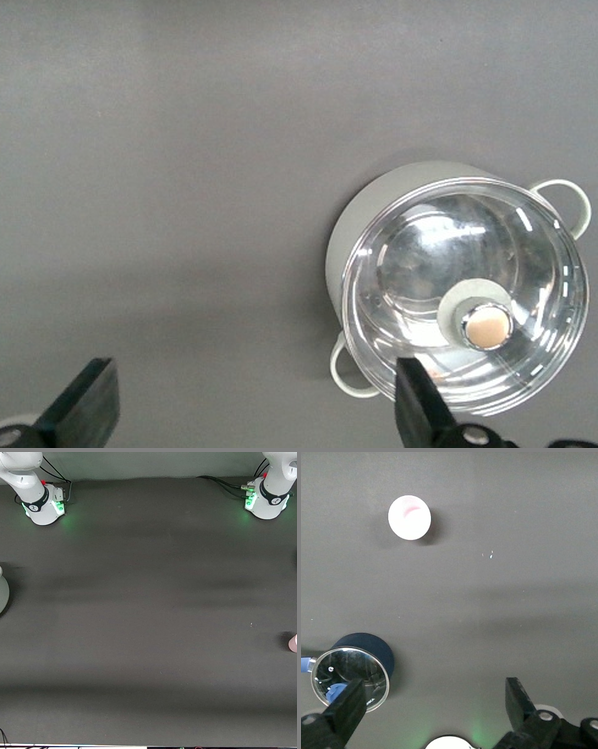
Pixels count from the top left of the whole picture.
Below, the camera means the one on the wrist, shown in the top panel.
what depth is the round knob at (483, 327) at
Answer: 16.2in.
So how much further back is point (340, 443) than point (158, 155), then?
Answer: 4.0in.
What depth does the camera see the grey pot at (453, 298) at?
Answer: 17.1in.
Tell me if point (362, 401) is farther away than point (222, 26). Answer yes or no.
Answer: Yes.
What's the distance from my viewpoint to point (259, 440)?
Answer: 25.6in.
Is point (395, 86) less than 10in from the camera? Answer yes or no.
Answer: No.
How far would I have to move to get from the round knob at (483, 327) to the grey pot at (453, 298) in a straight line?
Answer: 1.4in.
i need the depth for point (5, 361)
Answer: 23.8in.
